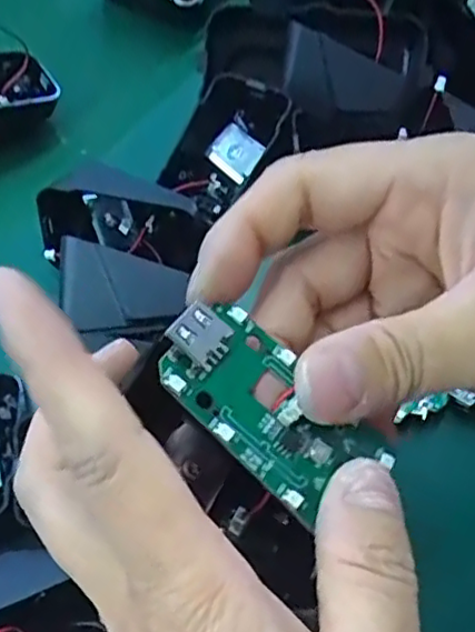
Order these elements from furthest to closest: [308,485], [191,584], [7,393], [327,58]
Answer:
[327,58] → [7,393] → [308,485] → [191,584]

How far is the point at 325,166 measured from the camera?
0.572ft

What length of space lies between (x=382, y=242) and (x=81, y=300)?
0.140 metres

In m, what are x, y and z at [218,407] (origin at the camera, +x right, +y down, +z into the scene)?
(-0.004, 0.021, 0.159)

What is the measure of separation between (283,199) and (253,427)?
2.18 inches

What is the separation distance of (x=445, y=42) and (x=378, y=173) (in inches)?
8.65

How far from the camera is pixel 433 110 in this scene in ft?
1.090

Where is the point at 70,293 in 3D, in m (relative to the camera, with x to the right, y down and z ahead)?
(-0.068, -0.008, 0.282)

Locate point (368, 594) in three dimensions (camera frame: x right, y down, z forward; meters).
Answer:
(0.026, 0.054, 0.130)

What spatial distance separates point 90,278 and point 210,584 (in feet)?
0.592

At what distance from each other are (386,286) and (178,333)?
0.206ft

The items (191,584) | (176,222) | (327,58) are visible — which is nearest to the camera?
(191,584)

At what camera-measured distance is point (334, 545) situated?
140 millimetres

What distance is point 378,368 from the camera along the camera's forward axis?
0.528 feet

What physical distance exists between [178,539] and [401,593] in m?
0.045

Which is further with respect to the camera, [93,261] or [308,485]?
[93,261]

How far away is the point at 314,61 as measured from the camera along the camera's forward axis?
0.342m

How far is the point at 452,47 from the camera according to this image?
36.0 centimetres

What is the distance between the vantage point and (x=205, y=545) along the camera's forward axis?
12.8 centimetres

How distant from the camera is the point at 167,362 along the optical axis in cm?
15.8

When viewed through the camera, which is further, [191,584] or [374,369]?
[374,369]

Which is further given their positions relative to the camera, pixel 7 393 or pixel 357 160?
pixel 7 393

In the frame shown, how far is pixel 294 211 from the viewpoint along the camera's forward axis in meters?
0.176
